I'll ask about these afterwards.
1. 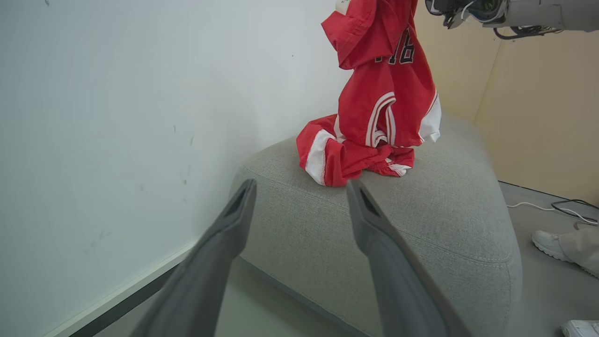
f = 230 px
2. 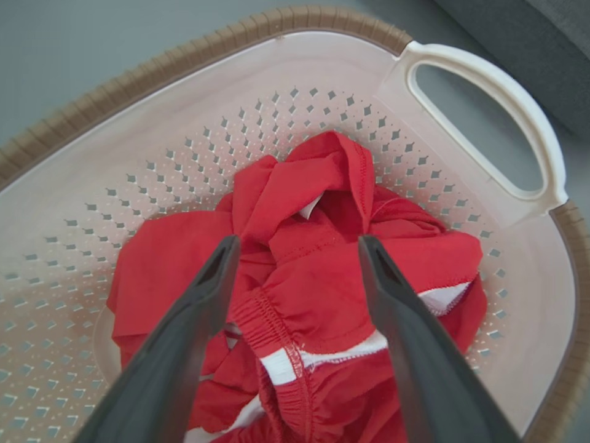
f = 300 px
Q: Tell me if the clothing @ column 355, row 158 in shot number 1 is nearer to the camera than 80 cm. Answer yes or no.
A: yes
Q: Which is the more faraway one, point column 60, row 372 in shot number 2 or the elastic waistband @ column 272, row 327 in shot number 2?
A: Point column 60, row 372 in shot number 2 lies farther out.
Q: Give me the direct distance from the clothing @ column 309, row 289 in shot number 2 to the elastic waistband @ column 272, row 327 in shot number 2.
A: Straight line: 2.6 cm.
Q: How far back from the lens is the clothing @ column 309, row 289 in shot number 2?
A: Depth: 15.3 cm.
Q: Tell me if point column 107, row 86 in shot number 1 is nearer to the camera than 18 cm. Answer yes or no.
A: no
